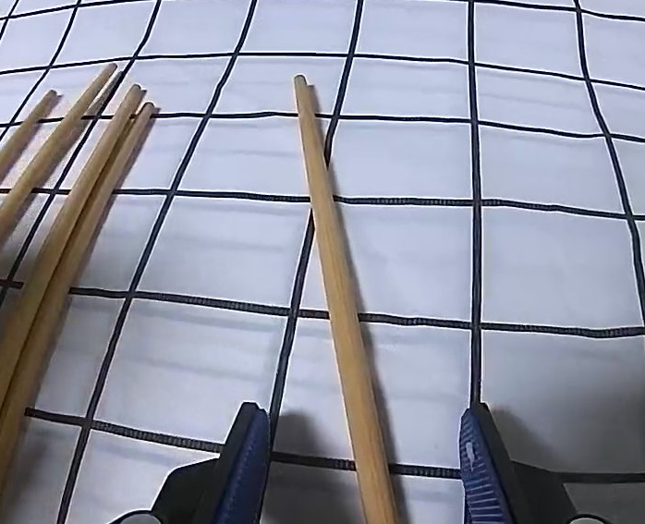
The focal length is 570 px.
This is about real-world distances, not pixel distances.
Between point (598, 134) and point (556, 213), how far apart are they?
4.5 centimetres

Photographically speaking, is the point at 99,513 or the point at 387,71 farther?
the point at 387,71

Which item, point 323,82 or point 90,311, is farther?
point 323,82

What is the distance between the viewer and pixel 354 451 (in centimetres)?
12.4

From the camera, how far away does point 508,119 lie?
186mm

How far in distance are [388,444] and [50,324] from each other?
10.0 centimetres

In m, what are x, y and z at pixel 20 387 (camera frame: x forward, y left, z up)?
(0.138, 0.083, -0.033)

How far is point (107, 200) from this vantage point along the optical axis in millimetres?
179

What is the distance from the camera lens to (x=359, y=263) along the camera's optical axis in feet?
0.509

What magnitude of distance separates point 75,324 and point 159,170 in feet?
0.200

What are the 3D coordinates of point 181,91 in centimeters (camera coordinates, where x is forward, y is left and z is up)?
(21.2, 5.6, 6.7)

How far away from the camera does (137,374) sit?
5.54 inches

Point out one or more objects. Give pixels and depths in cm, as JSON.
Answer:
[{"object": "single chopstick", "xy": [337, 290], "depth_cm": 14.8}]

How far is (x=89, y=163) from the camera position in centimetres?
18.7

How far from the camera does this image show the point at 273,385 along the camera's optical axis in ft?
0.448

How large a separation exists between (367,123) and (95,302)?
10.5cm

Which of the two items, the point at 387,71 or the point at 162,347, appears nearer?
the point at 162,347

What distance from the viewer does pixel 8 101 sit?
0.743 feet
